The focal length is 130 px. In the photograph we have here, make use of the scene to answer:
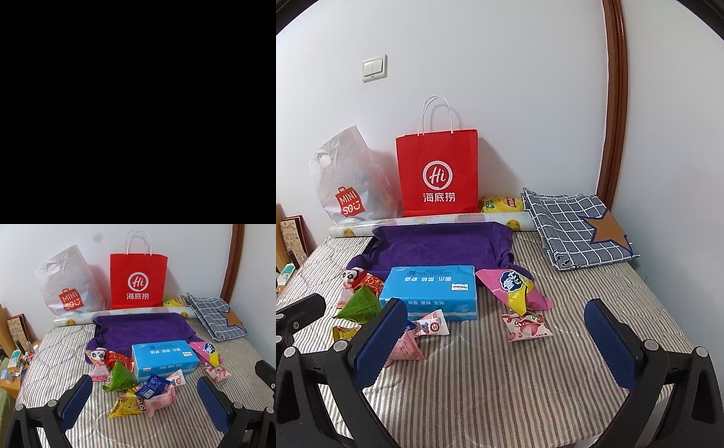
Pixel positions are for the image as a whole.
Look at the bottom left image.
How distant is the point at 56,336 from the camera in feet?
1.475

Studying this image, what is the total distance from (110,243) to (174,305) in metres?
0.426

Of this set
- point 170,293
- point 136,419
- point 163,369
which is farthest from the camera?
point 170,293

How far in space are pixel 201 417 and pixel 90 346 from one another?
1.097ft

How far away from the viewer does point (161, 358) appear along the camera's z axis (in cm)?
29.7

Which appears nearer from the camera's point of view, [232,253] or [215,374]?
[215,374]

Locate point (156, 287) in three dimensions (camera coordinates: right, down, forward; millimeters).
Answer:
(75, -206, 533)

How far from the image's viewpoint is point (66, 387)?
281 millimetres

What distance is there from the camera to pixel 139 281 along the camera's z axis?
0.510 meters

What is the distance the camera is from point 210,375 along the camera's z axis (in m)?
0.314

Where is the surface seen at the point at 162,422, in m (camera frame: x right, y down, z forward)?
(0.049, 0.177, 0.226)

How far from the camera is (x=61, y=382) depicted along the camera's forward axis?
11.54 inches

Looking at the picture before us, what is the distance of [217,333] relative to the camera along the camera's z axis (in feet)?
1.472

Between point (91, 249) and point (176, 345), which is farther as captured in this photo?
point (91, 249)

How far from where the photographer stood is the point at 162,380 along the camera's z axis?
10.21 inches

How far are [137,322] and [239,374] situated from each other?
1.398ft

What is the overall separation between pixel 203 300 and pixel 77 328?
0.637 metres
